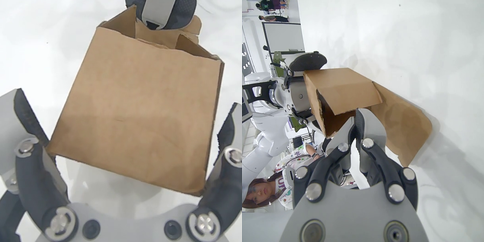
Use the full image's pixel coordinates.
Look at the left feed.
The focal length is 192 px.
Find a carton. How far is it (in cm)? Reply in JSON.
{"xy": [146, 80], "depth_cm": 10.3}
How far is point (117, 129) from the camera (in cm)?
9.6
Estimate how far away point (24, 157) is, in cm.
7.2
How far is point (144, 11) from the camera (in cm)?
14.5
